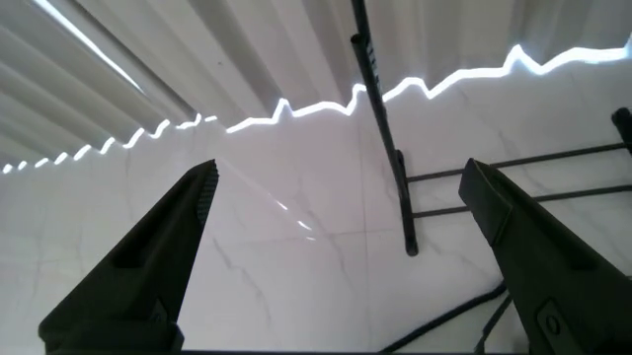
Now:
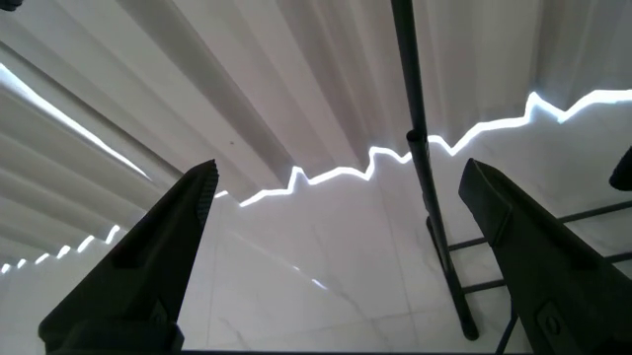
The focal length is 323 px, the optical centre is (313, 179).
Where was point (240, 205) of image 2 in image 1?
[227, 131]
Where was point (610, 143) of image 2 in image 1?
[574, 100]
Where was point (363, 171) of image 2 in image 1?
[345, 106]
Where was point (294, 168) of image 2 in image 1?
[281, 99]
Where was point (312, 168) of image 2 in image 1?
[297, 100]
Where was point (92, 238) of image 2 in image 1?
[89, 147]
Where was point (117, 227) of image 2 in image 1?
[112, 139]
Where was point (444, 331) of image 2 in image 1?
[390, 248]
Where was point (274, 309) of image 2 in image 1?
[247, 220]
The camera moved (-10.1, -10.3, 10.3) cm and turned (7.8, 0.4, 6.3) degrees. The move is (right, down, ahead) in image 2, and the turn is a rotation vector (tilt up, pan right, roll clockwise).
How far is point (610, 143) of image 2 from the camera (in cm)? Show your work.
Match in image 1: (574, 100)
Lens distortion: small
With the camera's turn undone = (574, 100) rotated by (-7.8, -0.4, -6.3) degrees = (555, 119)
Parallax in x = 555 - 610 = -55 px
Pixels from centre = 555 - 313 = 242 px
Depth = (focal length * move right - pixels from centre * move ahead) / parallax = (323 * (-10.1) - 242 * 10.3) / (-55) = (-3262.3 - 2492.6) / (-55) = -5754.9 / (-55) = 104.6 cm
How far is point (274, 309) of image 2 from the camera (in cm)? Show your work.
Match in image 1: (247, 220)
Lens distortion: small
With the camera's turn undone = (247, 220) rotated by (-7.8, -0.4, -6.3) degrees = (250, 273)
Parallax in y = 273 - 309 = -36 px
Pixels from centre = 273 - 179 = 94 px
Depth = (focal length * move down - pixels from centre * move ahead) / parallax = (323 * (-10.3) - 94 * 10.3) / (-36) = (-3326.9 - 968.2) / (-36) = -4295.1 / (-36) = 119.3 cm
